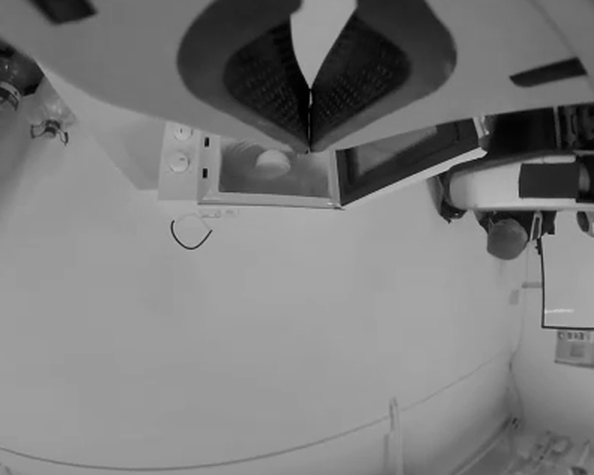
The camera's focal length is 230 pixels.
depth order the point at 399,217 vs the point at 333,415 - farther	point at 399,217
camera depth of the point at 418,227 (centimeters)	132
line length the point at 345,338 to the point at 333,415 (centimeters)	43
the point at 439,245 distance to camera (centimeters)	135
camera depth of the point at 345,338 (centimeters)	105
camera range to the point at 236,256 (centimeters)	98
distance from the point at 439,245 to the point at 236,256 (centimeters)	126
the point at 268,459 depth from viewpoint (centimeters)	83
